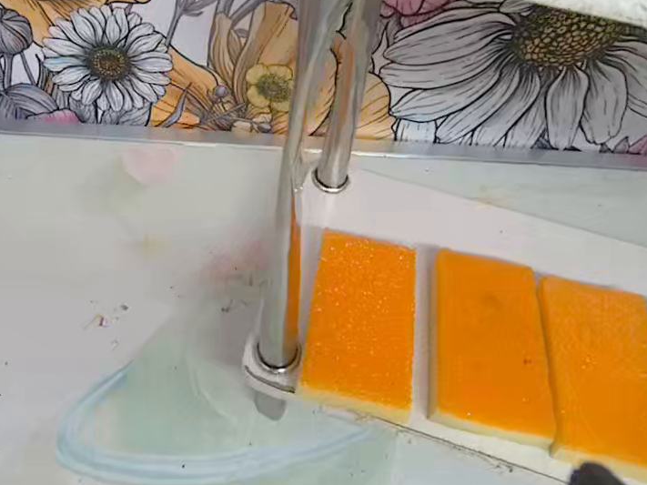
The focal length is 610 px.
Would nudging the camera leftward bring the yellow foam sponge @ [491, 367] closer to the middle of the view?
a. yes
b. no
b
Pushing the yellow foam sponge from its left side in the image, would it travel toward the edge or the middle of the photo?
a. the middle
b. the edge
b
